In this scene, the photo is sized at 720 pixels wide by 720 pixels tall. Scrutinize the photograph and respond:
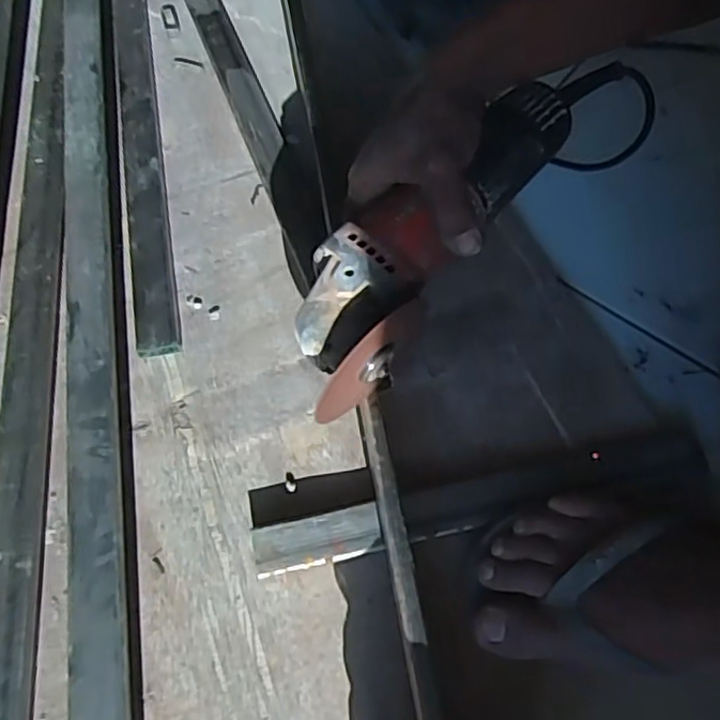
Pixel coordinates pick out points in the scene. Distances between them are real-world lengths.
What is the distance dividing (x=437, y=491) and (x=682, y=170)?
0.39 meters

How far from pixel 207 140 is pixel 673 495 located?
497 mm

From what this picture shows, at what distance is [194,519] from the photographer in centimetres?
48.5

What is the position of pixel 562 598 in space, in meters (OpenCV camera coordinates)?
(0.123, 0.146, 0.427)

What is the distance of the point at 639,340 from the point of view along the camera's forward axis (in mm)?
563

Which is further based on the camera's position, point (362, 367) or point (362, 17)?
point (362, 17)

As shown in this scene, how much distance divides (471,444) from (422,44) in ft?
1.46

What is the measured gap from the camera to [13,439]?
1.585ft

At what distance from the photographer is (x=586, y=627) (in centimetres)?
41.6

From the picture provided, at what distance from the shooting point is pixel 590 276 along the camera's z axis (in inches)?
23.22

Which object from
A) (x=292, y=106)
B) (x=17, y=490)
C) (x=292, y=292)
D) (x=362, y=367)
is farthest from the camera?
(x=292, y=106)

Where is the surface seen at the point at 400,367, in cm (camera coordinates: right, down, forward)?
(3.1, 0.6, 53.2)

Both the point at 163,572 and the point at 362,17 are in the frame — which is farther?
the point at 362,17

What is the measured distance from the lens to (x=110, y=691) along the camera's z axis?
1.316ft

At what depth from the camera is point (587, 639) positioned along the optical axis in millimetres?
415

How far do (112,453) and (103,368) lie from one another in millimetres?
66

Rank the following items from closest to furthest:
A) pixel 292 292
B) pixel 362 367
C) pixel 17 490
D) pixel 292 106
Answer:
pixel 362 367, pixel 17 490, pixel 292 292, pixel 292 106

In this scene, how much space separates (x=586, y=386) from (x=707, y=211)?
0.740ft

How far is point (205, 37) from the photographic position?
0.67 m

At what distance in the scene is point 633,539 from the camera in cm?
43.9

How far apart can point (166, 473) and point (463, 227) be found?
10.93 inches

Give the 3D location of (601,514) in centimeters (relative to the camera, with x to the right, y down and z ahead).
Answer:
(15.8, 10.1, 45.7)

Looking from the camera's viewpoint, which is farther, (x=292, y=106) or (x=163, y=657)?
(x=292, y=106)
